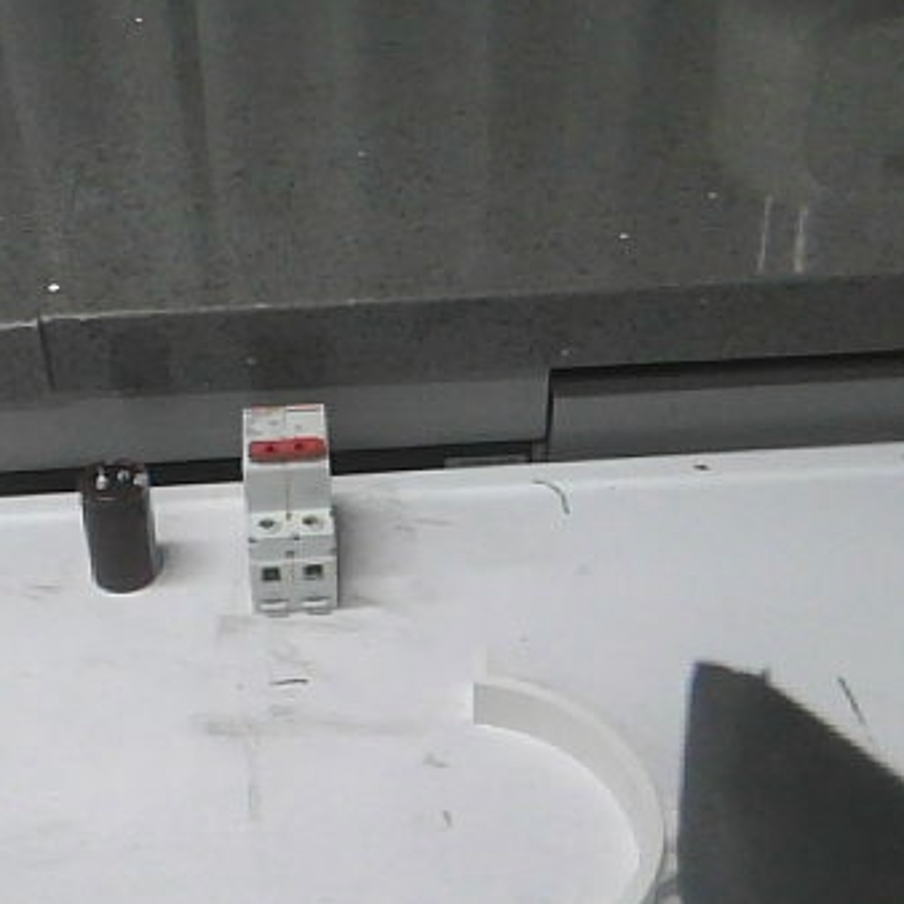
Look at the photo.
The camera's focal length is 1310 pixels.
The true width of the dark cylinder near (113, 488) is 0.026 metres.
